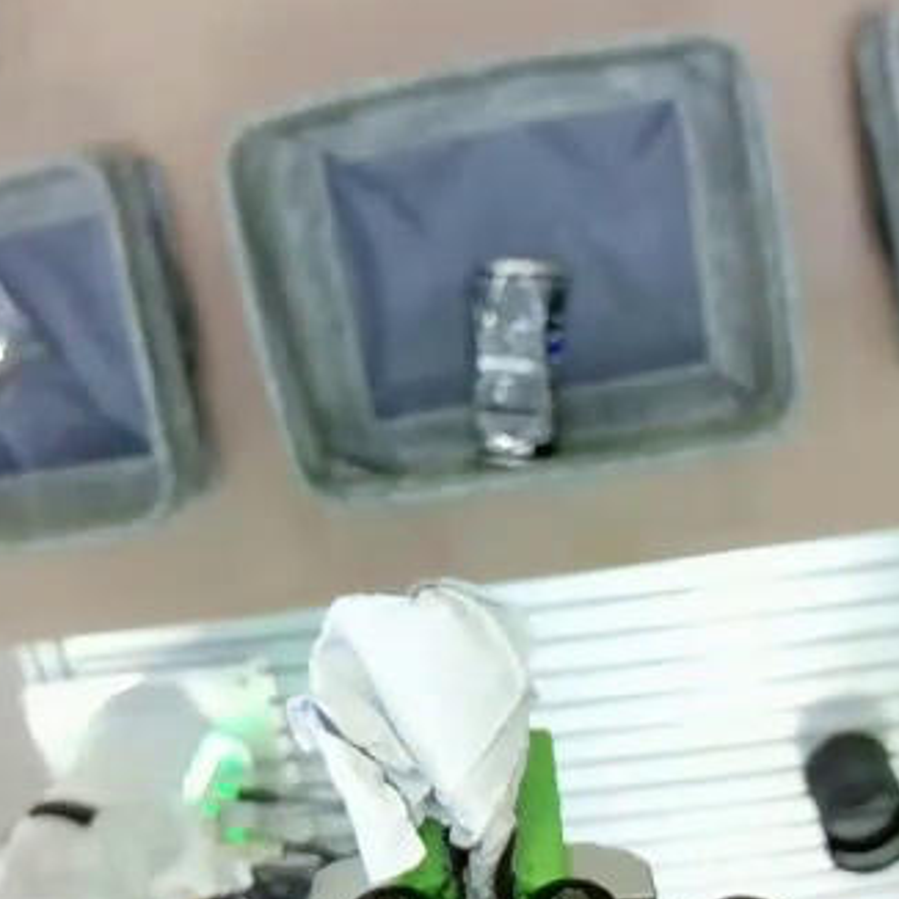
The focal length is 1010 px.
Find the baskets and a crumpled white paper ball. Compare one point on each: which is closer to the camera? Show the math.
Baskets: at (381, 442), depth: about 61.9 cm
Crumpled white paper ball: at (423, 721), depth: about 13.0 cm
Compare the depths: 13.0 < 61.9
Closer to the camera: crumpled white paper ball
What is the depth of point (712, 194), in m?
0.54
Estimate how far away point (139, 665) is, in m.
0.87
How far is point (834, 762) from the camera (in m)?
0.80
